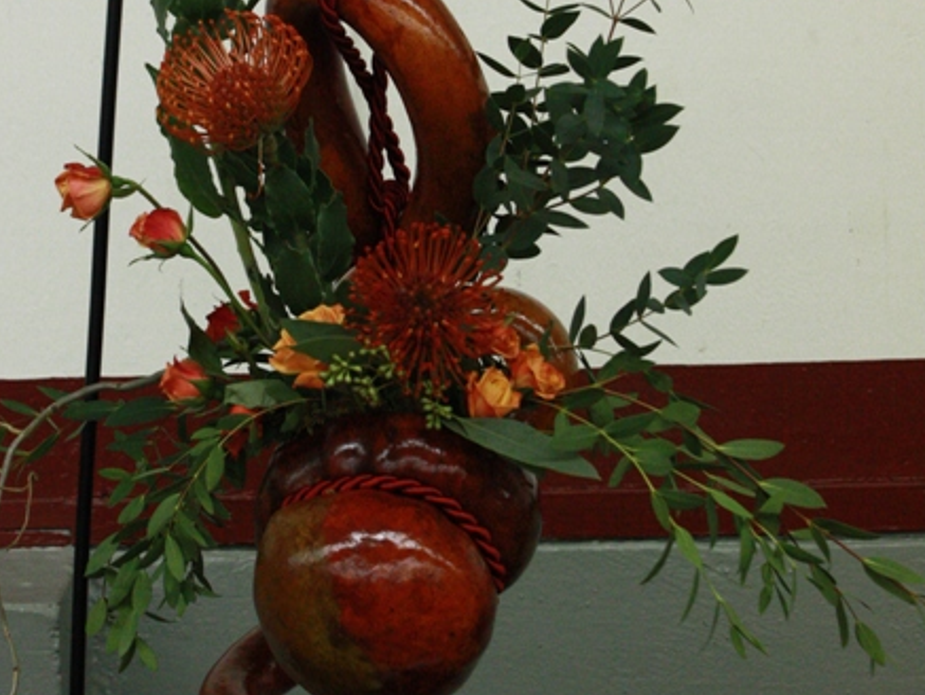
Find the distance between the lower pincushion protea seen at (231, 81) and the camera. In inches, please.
About 54.3 inches from the camera.
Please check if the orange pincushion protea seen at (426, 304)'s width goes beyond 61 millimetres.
yes
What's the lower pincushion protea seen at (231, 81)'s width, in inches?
Just about 3.9 inches.
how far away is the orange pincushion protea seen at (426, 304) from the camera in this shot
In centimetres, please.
About 134.4 centimetres.
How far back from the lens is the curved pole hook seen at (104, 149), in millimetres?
1642 millimetres or so.
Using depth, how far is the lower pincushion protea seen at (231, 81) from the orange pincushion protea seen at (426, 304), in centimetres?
Estimated: 17.9 centimetres.
